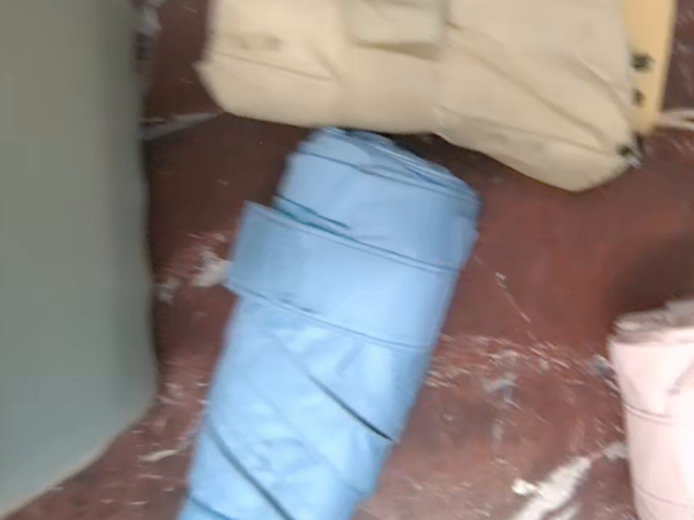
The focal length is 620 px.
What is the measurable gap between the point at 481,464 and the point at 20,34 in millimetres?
205

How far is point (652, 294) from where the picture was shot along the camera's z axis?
0.764ft

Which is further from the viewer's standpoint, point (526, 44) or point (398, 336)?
point (398, 336)

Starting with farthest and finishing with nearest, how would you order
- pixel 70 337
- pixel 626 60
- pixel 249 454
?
pixel 249 454, pixel 70 337, pixel 626 60

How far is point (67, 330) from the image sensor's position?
0.21m

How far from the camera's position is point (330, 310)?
22.1 cm

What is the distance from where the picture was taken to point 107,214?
243mm

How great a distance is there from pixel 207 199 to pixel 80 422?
97 mm

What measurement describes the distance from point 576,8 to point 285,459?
0.17m

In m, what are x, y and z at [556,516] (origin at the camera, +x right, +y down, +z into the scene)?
(0.084, 0.095, 0.241)

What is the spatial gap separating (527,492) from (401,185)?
0.13 m

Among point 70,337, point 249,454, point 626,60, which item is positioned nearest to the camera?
point 626,60

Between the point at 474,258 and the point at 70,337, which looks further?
the point at 474,258

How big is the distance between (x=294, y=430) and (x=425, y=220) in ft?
0.27

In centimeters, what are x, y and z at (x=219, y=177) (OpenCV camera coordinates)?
(-5.0, -3.3, 27.7)

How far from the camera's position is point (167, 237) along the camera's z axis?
0.28m

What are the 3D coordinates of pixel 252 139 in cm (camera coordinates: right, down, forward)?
(-3.6, -4.8, 27.4)

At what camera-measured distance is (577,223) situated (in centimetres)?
24.1

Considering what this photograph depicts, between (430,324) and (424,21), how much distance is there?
0.323 ft

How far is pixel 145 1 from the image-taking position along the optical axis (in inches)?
11.27

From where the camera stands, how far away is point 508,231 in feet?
0.81

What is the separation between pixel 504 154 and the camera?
8.46 inches

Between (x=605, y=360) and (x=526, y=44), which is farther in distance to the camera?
(x=605, y=360)
